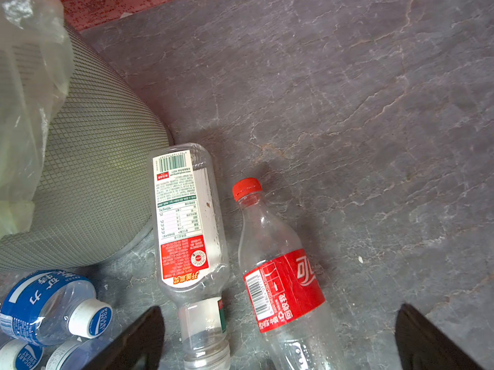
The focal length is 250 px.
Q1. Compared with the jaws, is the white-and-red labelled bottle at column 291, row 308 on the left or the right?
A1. right

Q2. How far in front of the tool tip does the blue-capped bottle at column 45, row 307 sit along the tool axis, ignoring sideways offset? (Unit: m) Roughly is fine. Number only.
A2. 0.10

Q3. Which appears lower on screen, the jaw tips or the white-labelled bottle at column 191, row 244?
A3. the jaw tips

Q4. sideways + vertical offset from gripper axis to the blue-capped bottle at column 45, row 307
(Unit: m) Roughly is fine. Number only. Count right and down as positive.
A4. -0.22, 0.12

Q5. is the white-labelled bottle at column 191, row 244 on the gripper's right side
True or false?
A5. false

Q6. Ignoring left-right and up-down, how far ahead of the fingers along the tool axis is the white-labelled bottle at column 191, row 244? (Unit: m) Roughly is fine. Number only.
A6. 0.12

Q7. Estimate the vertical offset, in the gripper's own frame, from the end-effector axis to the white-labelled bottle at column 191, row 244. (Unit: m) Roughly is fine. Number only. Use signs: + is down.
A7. 0.06

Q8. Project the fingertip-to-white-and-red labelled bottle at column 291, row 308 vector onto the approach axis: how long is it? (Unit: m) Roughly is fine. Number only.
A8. 0.07

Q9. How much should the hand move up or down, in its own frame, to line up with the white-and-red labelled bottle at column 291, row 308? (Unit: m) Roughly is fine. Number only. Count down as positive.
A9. 0.09

